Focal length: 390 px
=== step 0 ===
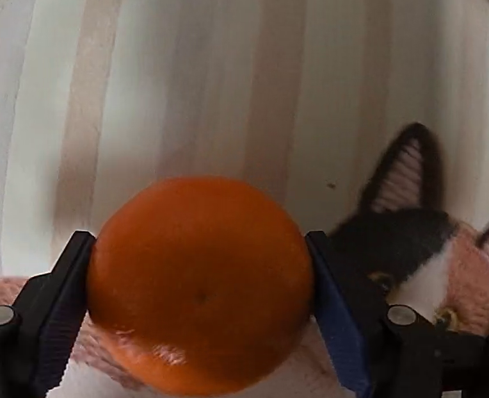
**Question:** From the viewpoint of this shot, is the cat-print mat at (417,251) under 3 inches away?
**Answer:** No.

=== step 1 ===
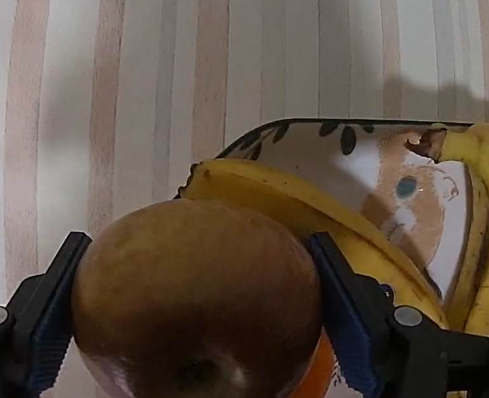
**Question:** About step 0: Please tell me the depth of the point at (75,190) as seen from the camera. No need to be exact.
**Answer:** 5 inches.

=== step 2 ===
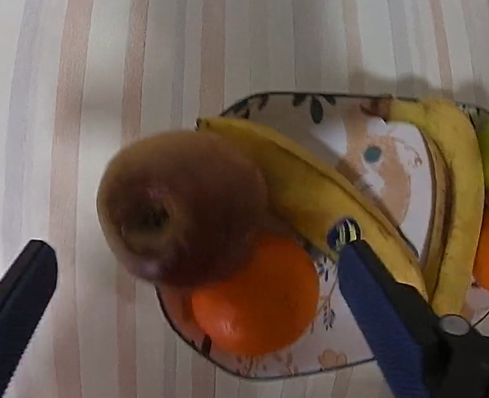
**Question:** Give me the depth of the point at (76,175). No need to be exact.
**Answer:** 8 inches.

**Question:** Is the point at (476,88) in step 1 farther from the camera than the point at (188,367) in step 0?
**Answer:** Yes.

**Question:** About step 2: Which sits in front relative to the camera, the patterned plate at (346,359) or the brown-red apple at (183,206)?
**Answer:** The brown-red apple.

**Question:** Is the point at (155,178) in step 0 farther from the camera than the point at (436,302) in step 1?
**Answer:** No.

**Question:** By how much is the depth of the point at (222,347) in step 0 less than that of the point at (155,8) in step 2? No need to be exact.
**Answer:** 5 inches.

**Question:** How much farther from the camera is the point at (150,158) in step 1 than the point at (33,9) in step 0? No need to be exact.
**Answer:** 2 inches.

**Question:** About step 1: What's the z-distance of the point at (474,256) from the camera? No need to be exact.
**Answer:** 8 inches.

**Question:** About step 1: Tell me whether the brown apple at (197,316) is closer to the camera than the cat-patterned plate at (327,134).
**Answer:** Yes.

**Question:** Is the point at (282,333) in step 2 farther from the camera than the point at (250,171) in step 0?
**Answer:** Yes.

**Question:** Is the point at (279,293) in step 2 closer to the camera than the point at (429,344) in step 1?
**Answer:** No.

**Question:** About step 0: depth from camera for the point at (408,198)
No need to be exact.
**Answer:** 5 inches.

